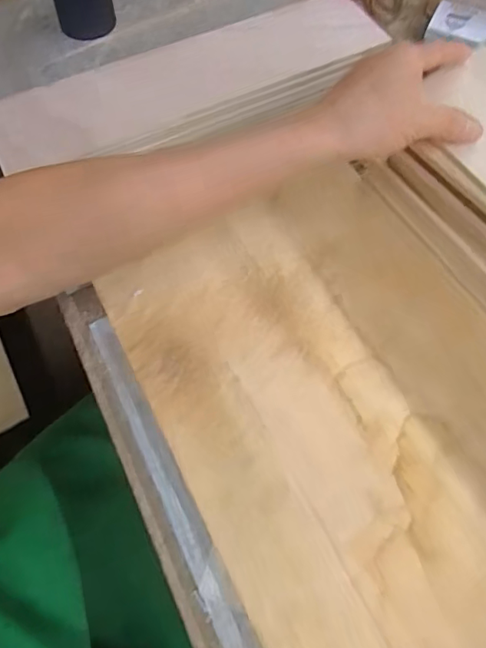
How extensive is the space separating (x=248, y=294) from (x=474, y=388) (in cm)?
17.4

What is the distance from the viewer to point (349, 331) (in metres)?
0.42

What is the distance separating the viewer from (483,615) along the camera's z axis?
0.35 metres

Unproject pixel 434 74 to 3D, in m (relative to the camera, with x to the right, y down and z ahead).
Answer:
(0.143, -0.188, 0.379)

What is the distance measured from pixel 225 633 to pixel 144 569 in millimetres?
121

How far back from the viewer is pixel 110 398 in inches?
16.12

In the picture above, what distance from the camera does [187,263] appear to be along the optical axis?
0.44 meters

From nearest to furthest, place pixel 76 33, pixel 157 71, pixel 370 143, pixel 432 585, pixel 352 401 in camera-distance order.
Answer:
pixel 370 143 → pixel 432 585 → pixel 352 401 → pixel 157 71 → pixel 76 33

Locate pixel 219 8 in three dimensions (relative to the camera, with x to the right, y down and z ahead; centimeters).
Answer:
(-2.9, -38.5, 59.3)

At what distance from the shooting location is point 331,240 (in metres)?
0.44

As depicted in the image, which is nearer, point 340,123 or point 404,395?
point 340,123

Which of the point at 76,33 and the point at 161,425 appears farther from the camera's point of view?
the point at 76,33

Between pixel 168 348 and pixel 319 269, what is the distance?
0.14 meters

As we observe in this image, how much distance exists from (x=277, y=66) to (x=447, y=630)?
0.46 metres

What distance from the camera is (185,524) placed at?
372mm

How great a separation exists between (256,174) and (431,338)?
0.621 ft

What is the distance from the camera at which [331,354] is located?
16.28 inches

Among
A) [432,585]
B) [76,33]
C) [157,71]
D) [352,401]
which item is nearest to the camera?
[432,585]

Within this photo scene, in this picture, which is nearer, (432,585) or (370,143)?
(370,143)

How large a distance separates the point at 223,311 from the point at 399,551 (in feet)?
0.63

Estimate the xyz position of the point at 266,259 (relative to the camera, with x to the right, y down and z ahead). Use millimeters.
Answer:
(18, -57, 441)

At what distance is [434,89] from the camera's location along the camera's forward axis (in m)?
0.38

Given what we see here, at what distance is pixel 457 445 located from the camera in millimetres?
386
